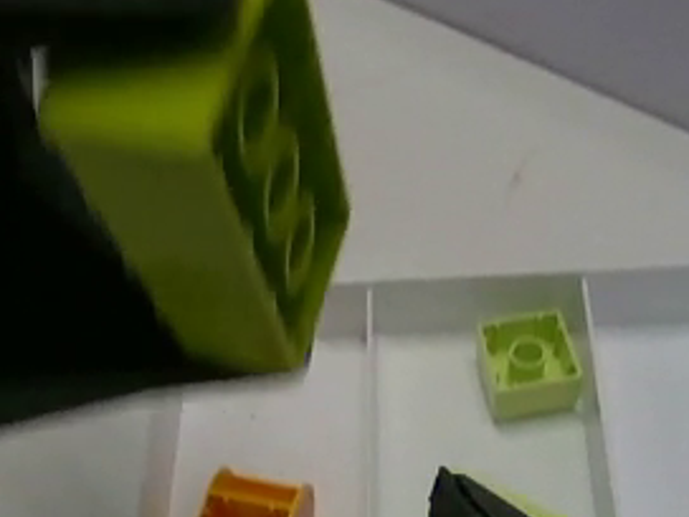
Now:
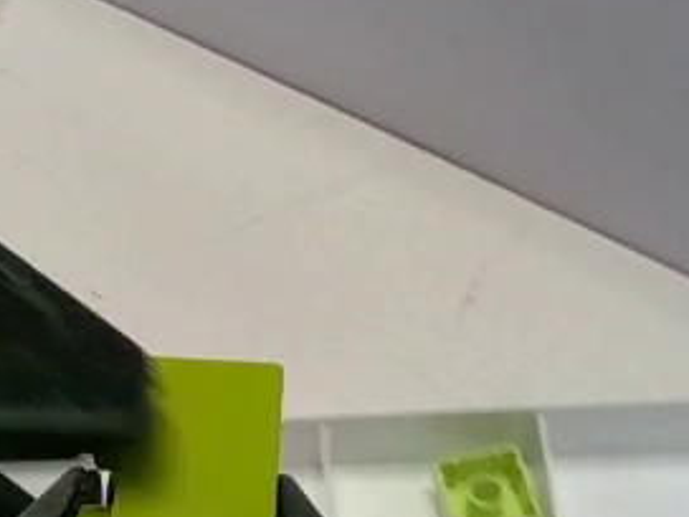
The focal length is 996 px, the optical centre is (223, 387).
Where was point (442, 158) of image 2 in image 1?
[493, 46]
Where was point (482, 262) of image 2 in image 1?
[531, 144]
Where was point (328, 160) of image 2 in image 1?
[378, 50]
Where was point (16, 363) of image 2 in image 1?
moved
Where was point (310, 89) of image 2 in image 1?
out of view
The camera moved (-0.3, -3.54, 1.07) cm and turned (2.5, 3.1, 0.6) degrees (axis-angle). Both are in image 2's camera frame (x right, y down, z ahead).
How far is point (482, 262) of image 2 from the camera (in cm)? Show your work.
Same point in image 1: (531, 144)
Lens distortion: small
With the camera's turn undone = (531, 144) rotated by (-2.5, -3.1, -0.6) degrees = (468, 190)
Shift in y = 190 - 262 = -72 px
Pixels from centre = 190 - 387 = -197 px
Depth = (focal length × move down - pixels from centre × move ahead) / shift = (996 × (-3.54) - (-197) × 1.07) / (-72) = (-3525.84 - (-210.79)) / (-72) = -3315.05 / (-72) = 46.0 cm
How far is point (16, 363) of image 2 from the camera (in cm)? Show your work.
Same point in image 1: it moved, so can't triangulate
Depth by eye ≈ 11.4 cm
